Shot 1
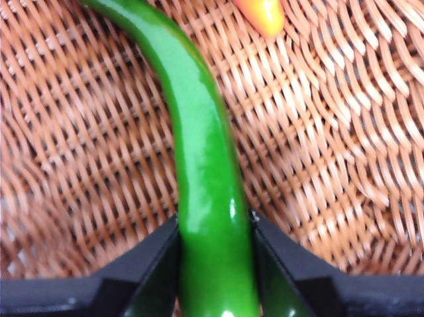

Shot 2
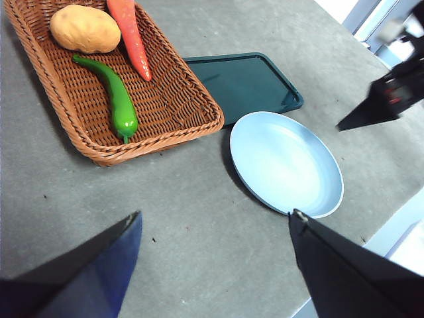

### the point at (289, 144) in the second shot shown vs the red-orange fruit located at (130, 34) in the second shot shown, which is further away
the point at (289, 144) in the second shot shown

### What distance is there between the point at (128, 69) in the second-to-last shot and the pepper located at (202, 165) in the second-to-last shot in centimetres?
7.2 cm

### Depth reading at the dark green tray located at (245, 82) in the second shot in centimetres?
58.1 cm

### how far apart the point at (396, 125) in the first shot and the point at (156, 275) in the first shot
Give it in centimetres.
12.0 cm

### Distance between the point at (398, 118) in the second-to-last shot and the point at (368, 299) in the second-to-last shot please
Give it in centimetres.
10.2 cm

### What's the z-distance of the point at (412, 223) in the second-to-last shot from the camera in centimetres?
14.1 cm

